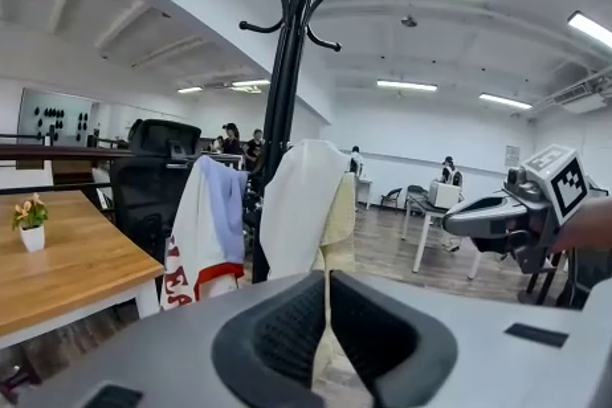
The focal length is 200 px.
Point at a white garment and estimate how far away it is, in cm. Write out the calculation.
Pixel: (302, 188)
Edges: (265, 198), (325, 219)
Size in the image = sqrt((325 - 265)^2 + (219 - 198)^2) = 64 px
Actual size ≈ 9.7 cm
Depth = focal length * actual size / size in the image = 200 * 9.7 / 64 = 30.3 cm
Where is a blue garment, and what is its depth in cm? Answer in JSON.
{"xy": [225, 183], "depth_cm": 30.6}
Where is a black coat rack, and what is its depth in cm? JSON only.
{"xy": [300, 4], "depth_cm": 29.3}
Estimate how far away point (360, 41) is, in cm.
329.3
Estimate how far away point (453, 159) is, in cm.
451.0
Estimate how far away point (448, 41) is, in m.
2.694
